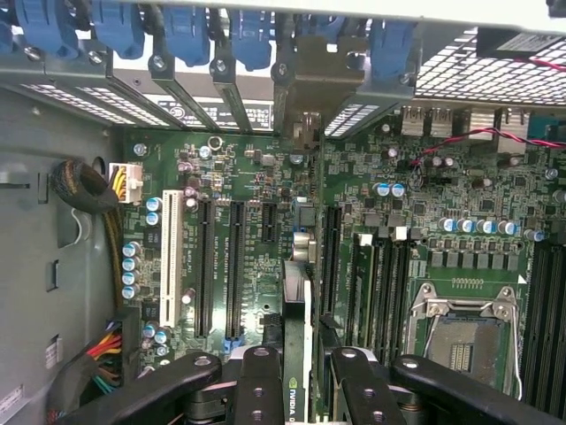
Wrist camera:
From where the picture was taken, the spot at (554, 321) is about 24 cm away.
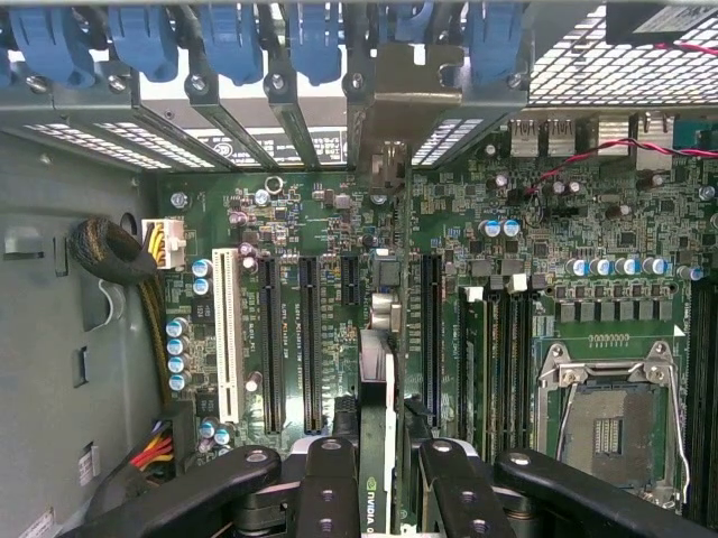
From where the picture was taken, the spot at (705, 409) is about 23 cm away.
